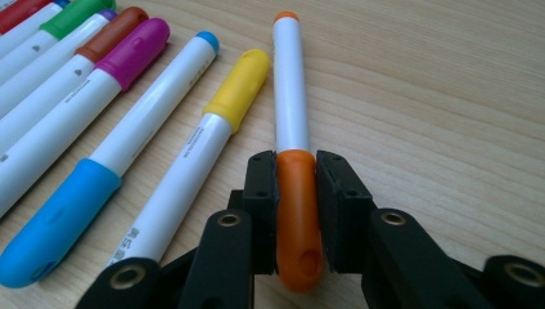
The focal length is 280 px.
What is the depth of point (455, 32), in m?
0.166
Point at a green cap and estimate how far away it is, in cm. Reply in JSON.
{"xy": [63, 21], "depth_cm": 15.7}
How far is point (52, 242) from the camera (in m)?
0.098
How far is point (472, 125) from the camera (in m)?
0.133
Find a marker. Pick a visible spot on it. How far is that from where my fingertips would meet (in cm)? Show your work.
Where the fingertips would meet: at (294, 171), depth ≈ 11.2 cm
Marker: at (144, 242), depth ≈ 9.9 cm
Forward = object depth - fingertip depth = 9.9 - 11.2 = -1.3 cm
Right of the fingertips ≈ -5.4 cm
Down from the fingertips ≈ 2.5 cm
Distance = √(forward² + right² + down²) = √((-1.3)² + (-5.4)² + 2.5²) = 6.1 cm
